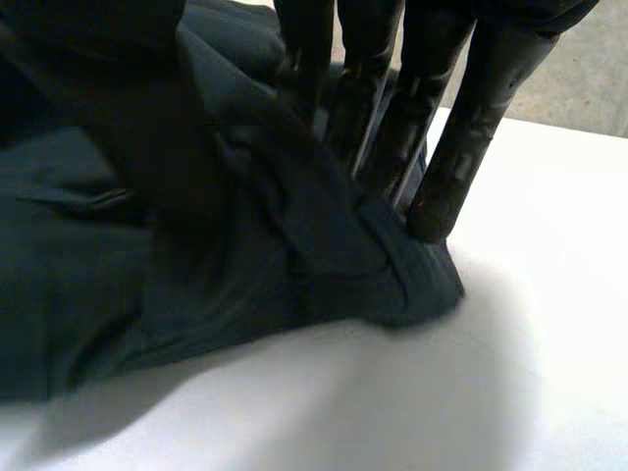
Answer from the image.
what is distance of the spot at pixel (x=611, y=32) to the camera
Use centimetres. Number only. 48.8
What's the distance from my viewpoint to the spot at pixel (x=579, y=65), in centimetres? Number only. 51.9
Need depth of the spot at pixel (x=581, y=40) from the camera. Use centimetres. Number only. 51.0
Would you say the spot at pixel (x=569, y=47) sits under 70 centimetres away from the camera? Yep.
